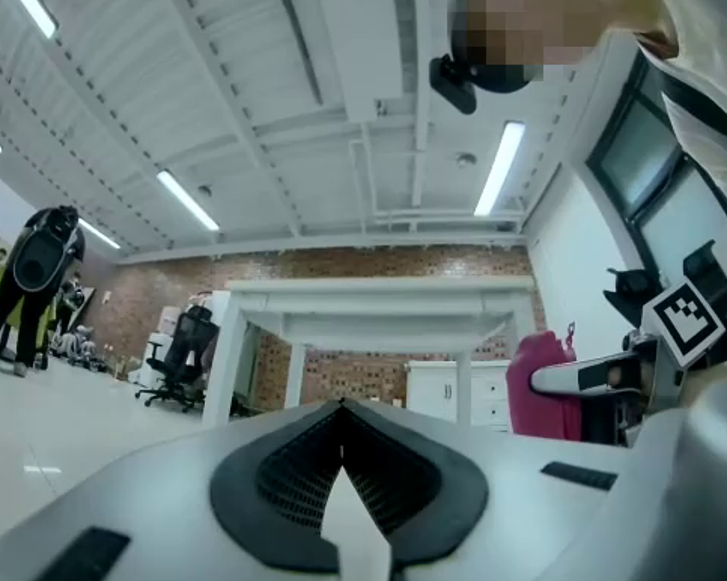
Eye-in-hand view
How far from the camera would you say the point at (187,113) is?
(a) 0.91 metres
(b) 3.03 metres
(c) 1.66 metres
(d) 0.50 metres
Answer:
(c)
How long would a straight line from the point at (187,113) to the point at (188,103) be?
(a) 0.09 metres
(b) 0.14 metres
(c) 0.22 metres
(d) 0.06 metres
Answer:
(b)
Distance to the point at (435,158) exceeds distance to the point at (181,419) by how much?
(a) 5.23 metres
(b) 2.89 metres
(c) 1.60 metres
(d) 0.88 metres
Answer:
(d)
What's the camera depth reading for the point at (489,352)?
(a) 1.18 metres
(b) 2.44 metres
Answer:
(b)
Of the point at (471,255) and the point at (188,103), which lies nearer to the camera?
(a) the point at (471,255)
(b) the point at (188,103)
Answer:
(b)
